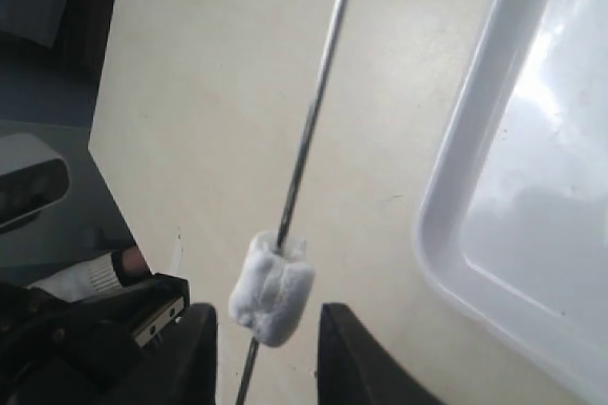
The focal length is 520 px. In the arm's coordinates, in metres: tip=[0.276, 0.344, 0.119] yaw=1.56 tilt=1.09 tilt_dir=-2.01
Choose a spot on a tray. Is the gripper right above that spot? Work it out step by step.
Tray: pixel (511, 234)
Where the gripper would land: (574, 301)
Offset right in the picture ≈ -0.025 m
Offset up in the picture ≈ 0.023 m
Picture right, in the arm's axes = (cos(yaw), sin(yaw)) = (cos(1.56), sin(1.56)) = (0.011, 1.000)
Picture up, in the arm's axes = (-sin(yaw), cos(yaw)) = (-1.000, 0.011)
Move = offset right * picture right + offset up * picture up = -0.025 * (0.011, 1.000) + 0.023 * (-1.000, 0.011) = (-0.023, -0.025) m
Target = tip + move = (0.276, 0.344) + (-0.023, -0.025) = (0.253, 0.319) m
Length of the move = sqrt((-0.023)^2 + (-0.025)^2) = 0.034 m
Lined up (within 0.02 m)? 0.034 >= 0.02, so no
